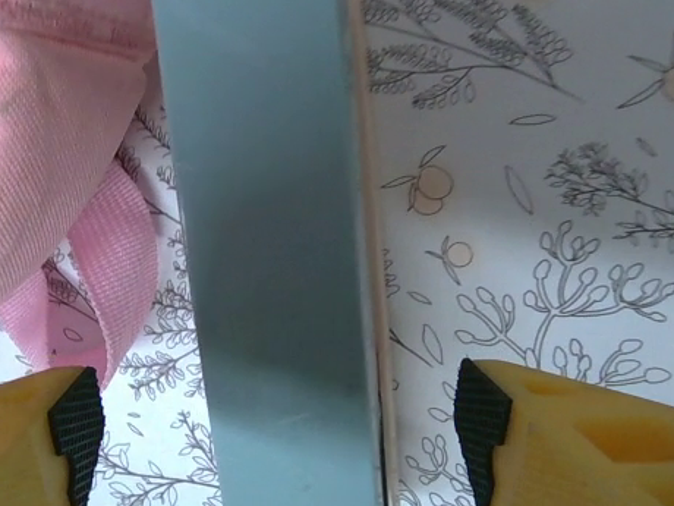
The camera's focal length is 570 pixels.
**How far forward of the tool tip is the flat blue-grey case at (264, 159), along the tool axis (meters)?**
The flat blue-grey case at (264, 159): 0.019 meters.

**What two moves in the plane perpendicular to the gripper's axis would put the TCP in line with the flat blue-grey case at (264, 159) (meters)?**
It's 0.002 meters to the left and 0.033 meters up.

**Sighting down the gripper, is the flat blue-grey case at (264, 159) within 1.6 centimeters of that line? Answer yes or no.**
no

